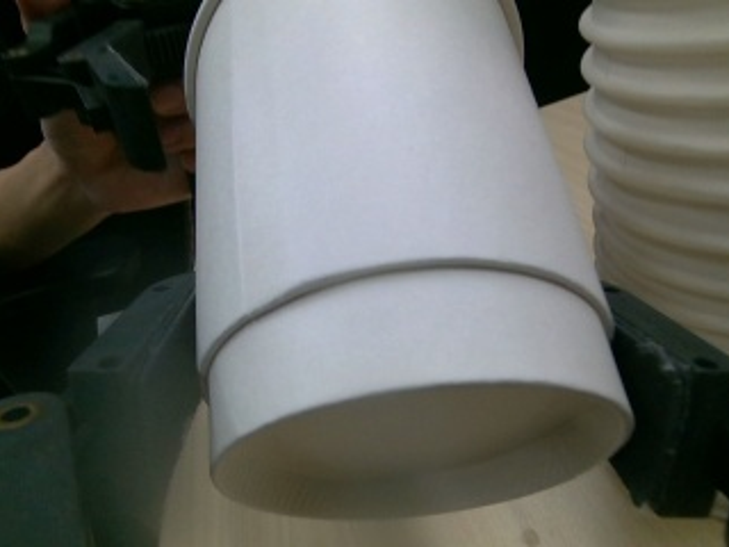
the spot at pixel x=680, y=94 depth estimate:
4.4 in
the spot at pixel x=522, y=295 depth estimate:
2.2 in
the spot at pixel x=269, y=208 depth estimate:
2.4 in
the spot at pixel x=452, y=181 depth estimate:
2.3 in
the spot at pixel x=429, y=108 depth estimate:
2.4 in
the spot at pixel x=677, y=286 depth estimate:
5.3 in
